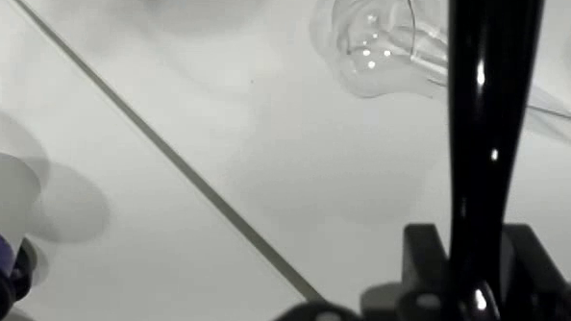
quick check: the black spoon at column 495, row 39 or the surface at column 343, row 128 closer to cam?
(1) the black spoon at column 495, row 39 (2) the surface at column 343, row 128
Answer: (1) the black spoon at column 495, row 39
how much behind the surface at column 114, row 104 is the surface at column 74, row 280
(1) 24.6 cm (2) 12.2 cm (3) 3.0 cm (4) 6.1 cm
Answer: (2) 12.2 cm
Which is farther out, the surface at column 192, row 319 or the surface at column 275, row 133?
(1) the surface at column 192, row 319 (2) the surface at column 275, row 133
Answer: (1) the surface at column 192, row 319
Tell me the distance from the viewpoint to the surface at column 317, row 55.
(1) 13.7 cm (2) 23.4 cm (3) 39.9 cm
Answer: (3) 39.9 cm
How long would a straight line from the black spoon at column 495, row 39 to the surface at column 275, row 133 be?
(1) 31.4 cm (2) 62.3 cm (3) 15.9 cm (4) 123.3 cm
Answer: (1) 31.4 cm
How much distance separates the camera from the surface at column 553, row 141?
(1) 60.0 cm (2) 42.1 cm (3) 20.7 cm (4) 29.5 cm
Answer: (2) 42.1 cm
